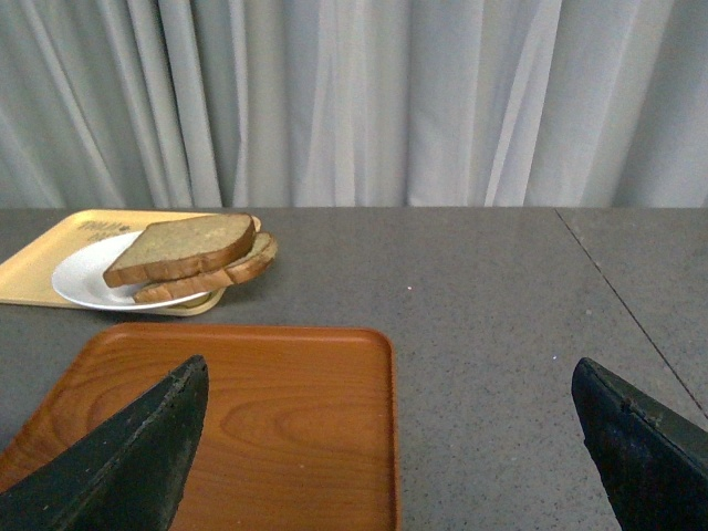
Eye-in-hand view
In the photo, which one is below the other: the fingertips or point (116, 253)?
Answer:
The fingertips appear below point (116, 253) in the photo.
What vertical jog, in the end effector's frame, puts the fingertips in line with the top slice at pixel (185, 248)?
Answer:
Move the gripper 5.7 in down.
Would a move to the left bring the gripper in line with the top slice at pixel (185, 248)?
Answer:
Yes.
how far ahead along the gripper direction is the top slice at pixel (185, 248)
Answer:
13.4 in more.
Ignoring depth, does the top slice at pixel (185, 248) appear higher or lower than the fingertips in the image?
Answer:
In the image, the top slice at pixel (185, 248) appears higher than the fingertips.
